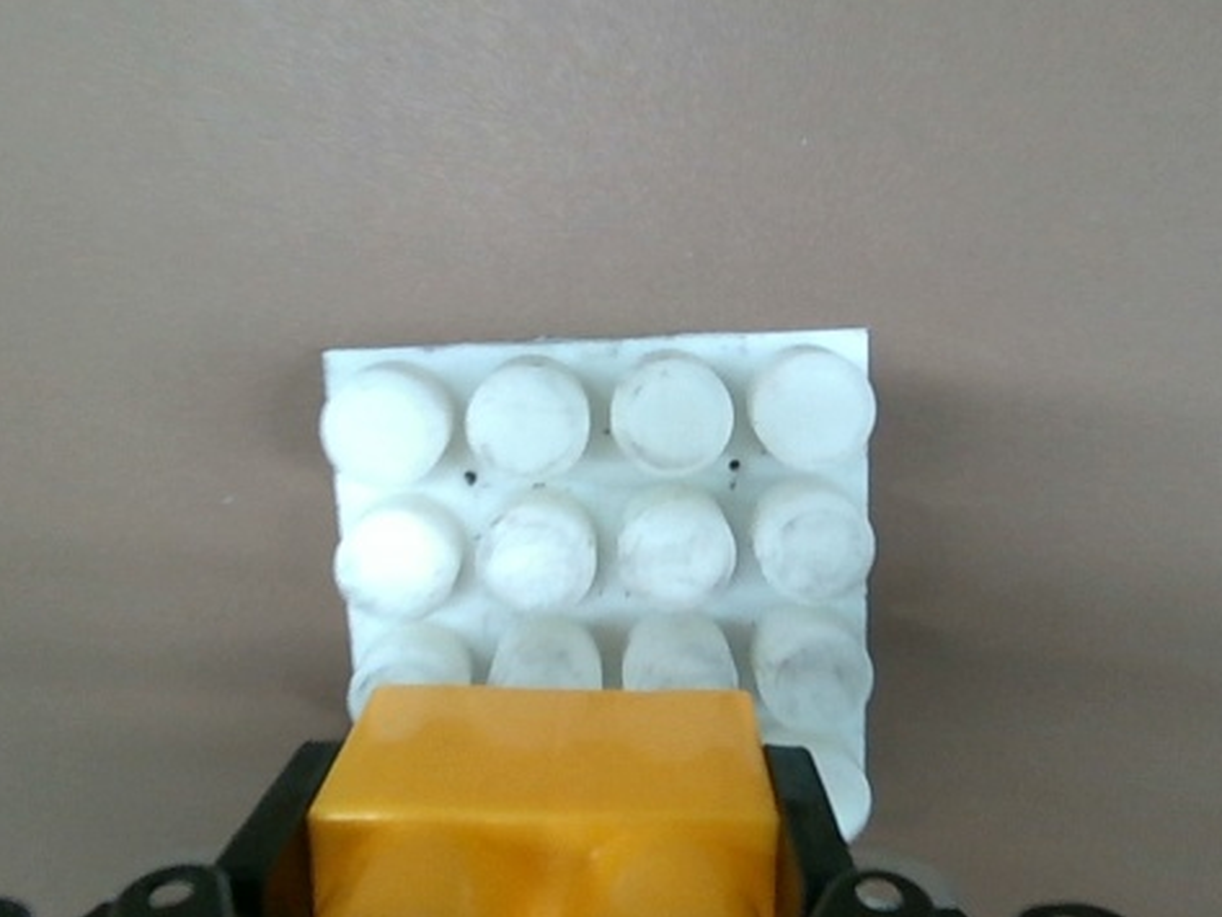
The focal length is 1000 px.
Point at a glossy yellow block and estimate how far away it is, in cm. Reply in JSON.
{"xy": [533, 853], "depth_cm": 12.6}
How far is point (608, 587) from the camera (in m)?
0.242
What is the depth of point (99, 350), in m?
0.237
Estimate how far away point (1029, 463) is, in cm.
24.9
